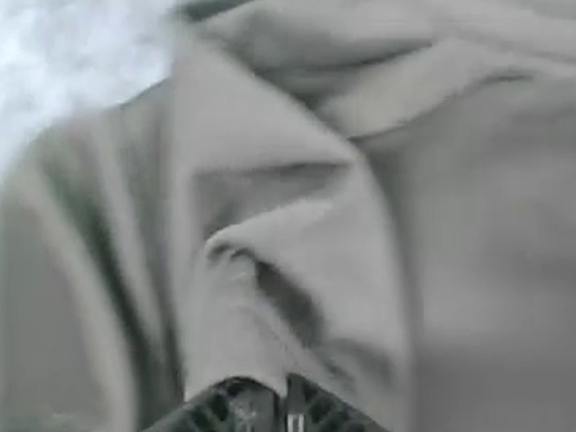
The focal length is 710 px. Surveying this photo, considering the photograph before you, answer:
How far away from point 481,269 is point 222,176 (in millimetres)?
61

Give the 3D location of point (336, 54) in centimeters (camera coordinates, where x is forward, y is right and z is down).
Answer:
(14.5, 1.0, -3.2)

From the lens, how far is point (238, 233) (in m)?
0.15

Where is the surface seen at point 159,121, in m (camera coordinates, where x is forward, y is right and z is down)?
(0.146, -0.026, -0.019)

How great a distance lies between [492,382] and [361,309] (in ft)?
0.13

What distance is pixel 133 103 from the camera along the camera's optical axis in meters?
0.15

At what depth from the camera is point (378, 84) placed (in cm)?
14.8

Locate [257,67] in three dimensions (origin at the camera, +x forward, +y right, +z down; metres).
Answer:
(0.146, -0.006, -0.030)

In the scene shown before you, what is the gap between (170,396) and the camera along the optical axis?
15.7 cm

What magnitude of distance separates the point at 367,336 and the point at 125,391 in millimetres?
54

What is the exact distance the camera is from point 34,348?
0.504 ft

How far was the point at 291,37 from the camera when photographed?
14.3cm

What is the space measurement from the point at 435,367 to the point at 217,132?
0.07 metres

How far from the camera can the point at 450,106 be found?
0.15 metres

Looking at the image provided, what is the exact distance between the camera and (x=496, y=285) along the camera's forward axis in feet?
0.52

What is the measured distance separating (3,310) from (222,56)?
7.0 centimetres

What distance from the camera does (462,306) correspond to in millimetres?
158

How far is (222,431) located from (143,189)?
0.06m
